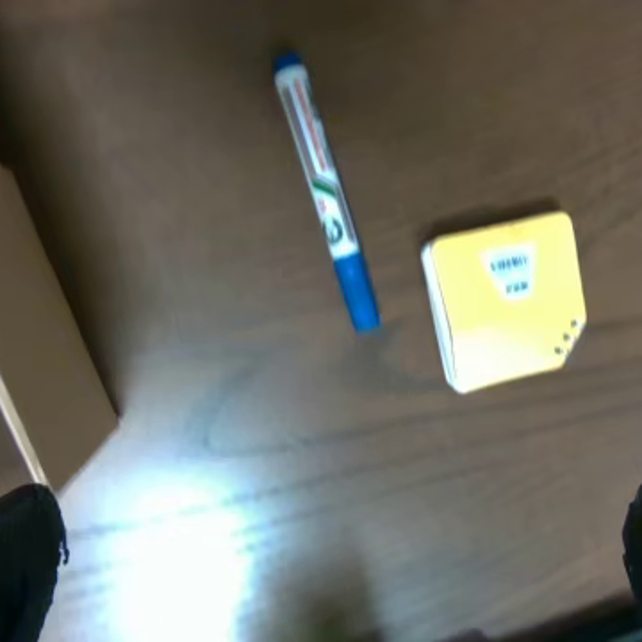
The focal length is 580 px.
Input: distance from camera to the marker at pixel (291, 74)? A rough figure will do.
Output: Approximately 273 mm.
Input: Is the marker right of the gripper or left of it?
Output: Easy: left.
